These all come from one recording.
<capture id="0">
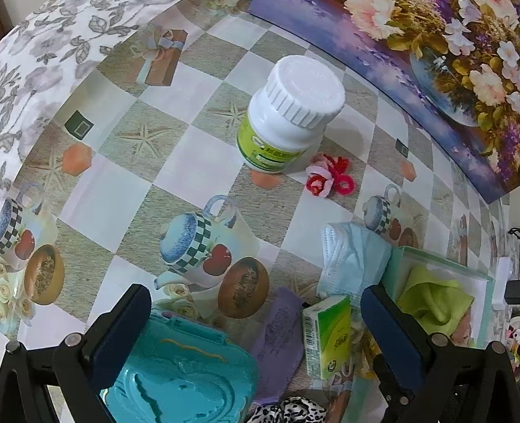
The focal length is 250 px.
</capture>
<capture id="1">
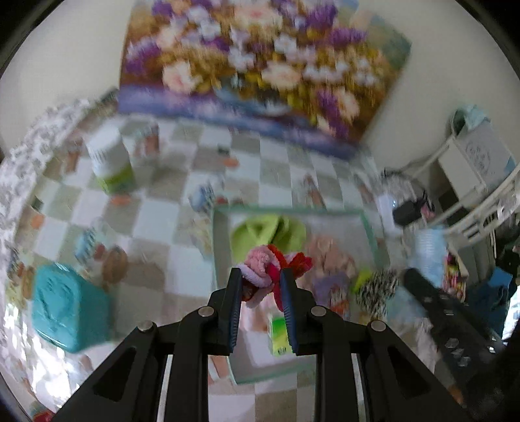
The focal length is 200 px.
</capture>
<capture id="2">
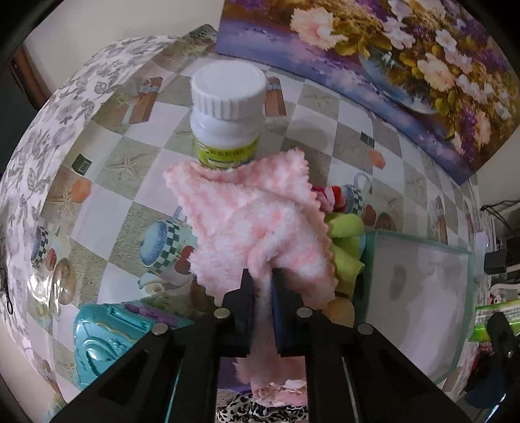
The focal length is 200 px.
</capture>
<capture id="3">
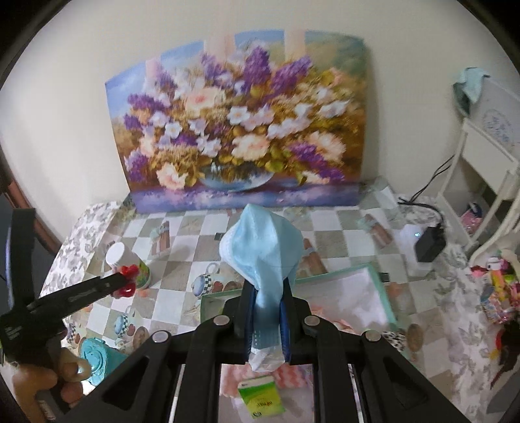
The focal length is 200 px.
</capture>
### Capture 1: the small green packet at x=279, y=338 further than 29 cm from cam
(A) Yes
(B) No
B

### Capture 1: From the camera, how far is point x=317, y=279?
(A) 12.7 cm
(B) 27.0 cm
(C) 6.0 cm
B

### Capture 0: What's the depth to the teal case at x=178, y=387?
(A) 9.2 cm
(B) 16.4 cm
A

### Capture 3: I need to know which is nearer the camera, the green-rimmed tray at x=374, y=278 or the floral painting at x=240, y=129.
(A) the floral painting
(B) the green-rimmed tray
B

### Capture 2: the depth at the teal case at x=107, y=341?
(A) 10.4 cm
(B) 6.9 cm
B

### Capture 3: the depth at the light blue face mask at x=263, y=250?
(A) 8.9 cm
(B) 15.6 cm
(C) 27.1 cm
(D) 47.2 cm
A

